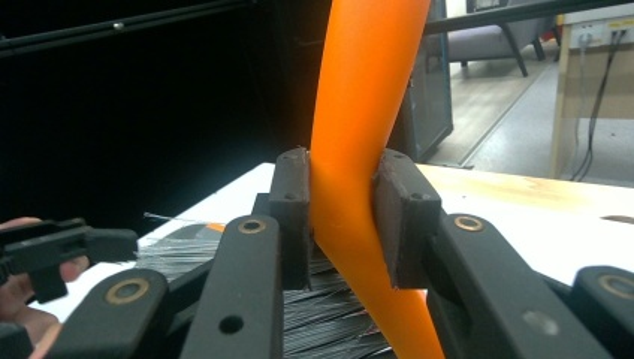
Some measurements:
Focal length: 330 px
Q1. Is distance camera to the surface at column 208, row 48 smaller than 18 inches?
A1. no

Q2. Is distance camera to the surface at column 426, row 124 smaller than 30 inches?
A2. no

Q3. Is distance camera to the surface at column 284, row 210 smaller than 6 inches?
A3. yes

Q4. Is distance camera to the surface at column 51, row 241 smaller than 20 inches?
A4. yes

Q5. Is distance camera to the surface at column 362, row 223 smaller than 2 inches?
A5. no

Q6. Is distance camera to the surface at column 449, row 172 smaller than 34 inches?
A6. yes

